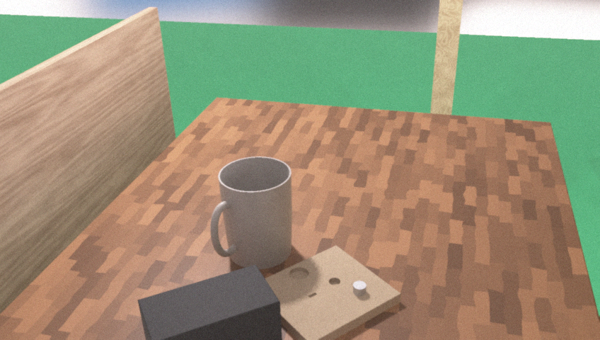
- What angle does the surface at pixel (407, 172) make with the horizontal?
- ~0 deg
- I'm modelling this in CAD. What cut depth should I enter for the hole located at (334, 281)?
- ~0.7 centimetres
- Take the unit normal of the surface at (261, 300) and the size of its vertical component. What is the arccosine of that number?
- ~0 deg
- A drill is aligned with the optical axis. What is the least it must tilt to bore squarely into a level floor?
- ~61 deg
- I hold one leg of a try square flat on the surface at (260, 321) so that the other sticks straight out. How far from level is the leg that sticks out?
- ~0 deg
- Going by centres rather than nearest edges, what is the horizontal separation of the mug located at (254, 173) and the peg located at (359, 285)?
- ~17.1 centimetres
